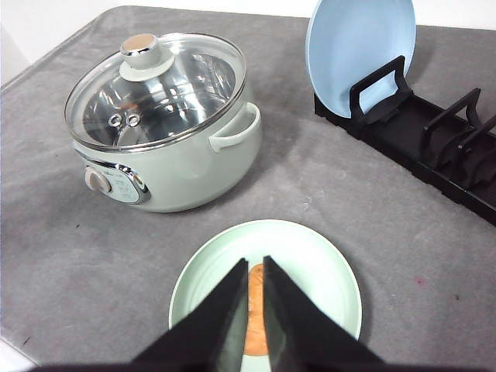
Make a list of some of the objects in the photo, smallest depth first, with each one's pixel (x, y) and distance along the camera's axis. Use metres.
1. light green plate: [310, 260], 0.404 m
2. black dish rack: [450, 149], 0.458 m
3. light blue plate: [347, 41], 0.503 m
4. light green electric pot: [112, 121], 0.510 m
5. glass pot lid: [130, 108], 0.528 m

